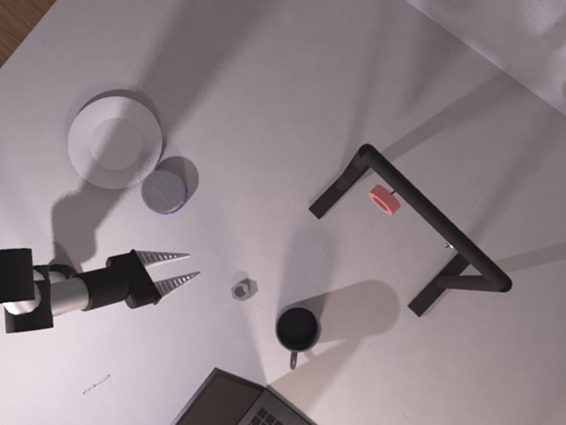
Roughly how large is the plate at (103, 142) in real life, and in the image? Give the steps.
Physical size ≈ 18.1 cm
Edges: (68, 142), (161, 142)
Size in the image = 161 − 68 = 93 px
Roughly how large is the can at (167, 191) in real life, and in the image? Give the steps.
Physical size ≈ 8.6 cm
Edges: (141, 191), (187, 191)
Size in the image = 187 − 141 = 46 px
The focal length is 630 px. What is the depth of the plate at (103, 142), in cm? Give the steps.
Depth = focal length × physical size ÷ size in the image = 630 × 18.1 ÷ 93 = 122.6 cm
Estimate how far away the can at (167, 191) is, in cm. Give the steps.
Depth = focal length × physical size ÷ size in the image = 630 × 8.6 ÷ 46 = 117.8 cm
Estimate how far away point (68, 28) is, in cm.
125.3
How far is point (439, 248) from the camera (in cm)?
122.0
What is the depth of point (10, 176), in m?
1.221
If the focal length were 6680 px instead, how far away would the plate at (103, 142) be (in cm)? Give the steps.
Depth = focal length × physical size ÷ size in the image = 6680 × 18.1 ÷ 93 = 1300.1 cm
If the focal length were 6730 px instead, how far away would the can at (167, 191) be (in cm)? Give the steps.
Depth = focal length × physical size ÷ size in the image = 6730 × 8.6 ÷ 46 = 1258.2 cm
